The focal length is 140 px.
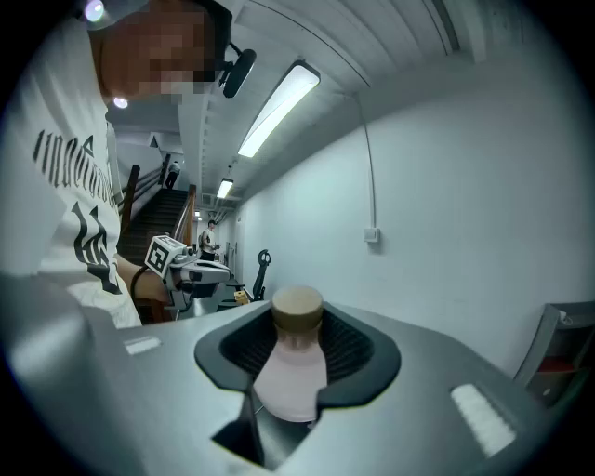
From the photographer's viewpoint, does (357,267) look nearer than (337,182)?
Yes

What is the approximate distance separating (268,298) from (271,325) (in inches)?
86.36

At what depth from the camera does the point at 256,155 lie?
2.077 m

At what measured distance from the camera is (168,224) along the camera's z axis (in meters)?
3.060

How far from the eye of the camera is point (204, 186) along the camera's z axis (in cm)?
337.3

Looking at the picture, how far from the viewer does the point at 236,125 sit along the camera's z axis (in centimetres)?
137.0

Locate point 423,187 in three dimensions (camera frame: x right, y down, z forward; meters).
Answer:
(0.678, -0.263, 0.588)

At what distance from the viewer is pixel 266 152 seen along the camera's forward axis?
200.9cm

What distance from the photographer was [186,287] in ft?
0.821

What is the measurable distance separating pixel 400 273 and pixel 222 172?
10.941ft

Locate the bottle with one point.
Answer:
[290, 372]

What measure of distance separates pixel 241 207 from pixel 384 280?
378.7cm

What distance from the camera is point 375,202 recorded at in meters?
0.833

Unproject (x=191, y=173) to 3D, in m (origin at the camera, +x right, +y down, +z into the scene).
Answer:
(-1.967, -1.156, 2.105)

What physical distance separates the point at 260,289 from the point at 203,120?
79.14 inches

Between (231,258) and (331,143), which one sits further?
(231,258)

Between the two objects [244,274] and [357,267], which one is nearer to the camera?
[357,267]

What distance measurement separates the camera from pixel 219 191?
275.4cm
